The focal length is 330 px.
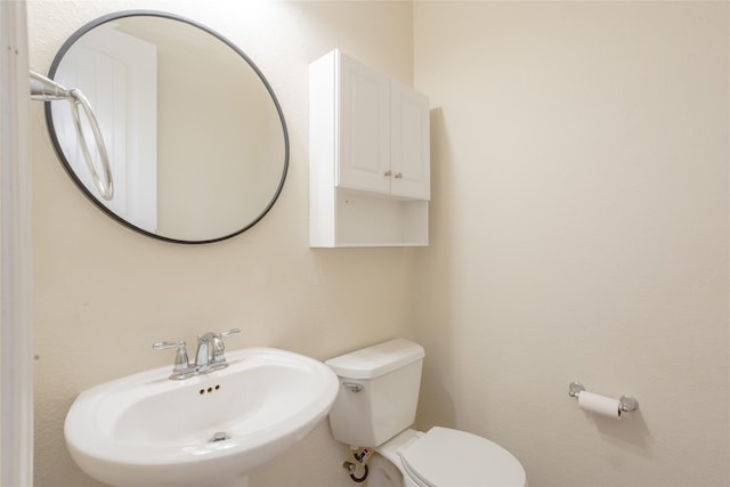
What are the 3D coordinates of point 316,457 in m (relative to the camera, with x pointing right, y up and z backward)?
(-0.19, -0.82, -1.27)

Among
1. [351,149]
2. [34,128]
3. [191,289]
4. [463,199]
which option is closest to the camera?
[34,128]

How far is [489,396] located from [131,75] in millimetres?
1705

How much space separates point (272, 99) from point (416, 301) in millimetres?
1142

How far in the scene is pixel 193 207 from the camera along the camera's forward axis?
38.8 inches

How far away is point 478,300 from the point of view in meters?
1.48

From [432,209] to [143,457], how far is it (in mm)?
1399

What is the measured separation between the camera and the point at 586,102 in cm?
120

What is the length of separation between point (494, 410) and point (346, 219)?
3.40ft

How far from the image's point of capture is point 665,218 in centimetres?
107

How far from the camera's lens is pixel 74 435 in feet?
2.01

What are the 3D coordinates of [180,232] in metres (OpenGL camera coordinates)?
(-0.53, 0.03, -0.96)

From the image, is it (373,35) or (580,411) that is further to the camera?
(373,35)

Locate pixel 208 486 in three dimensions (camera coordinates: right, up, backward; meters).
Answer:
(-0.28, -0.44, -0.60)

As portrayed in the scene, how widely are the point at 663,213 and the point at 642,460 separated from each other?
0.82 meters

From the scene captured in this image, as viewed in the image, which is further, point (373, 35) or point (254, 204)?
point (373, 35)

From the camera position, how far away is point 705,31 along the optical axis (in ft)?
3.29

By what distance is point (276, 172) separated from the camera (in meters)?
1.16

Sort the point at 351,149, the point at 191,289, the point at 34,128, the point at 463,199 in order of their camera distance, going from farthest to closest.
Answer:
1. the point at 463,199
2. the point at 351,149
3. the point at 191,289
4. the point at 34,128

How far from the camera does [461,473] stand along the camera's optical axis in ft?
3.45

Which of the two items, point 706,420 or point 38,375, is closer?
point 38,375

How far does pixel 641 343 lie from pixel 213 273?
1.42m

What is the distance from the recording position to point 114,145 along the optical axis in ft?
2.79
